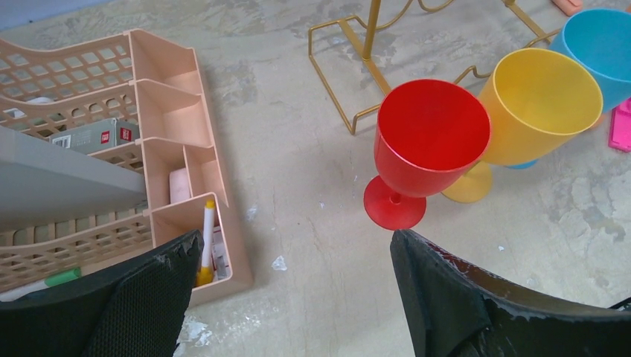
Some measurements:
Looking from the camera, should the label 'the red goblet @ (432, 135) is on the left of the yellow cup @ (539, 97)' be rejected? No
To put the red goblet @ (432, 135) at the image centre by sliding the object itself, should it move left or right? Left
